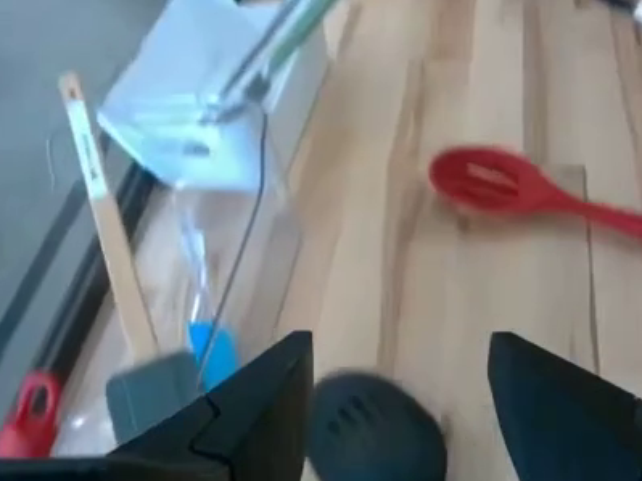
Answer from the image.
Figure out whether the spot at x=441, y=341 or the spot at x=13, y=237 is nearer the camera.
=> the spot at x=441, y=341
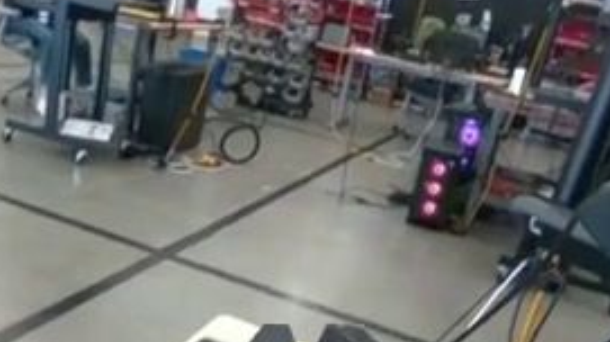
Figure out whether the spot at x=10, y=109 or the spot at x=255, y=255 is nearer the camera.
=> the spot at x=255, y=255
